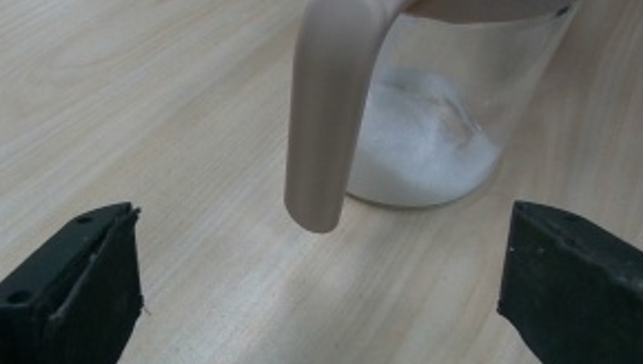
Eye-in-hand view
1. Quick one: depth of the pink handle at column 329, row 103 in inches? Roughly is fine.
4 inches.
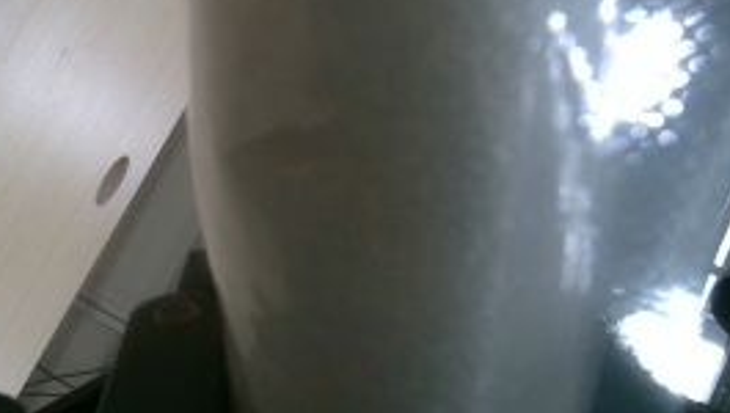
2. Quick one: depth of the point at column 95, row 67 in inches? Roughly is fine.
14 inches.
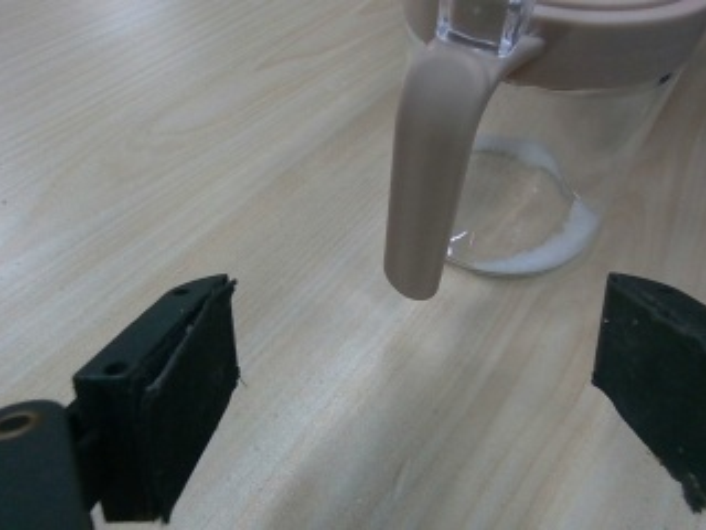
3. Quick one: depth of the point at column 323, row 334 in inches? Roughly is fine.
6 inches.
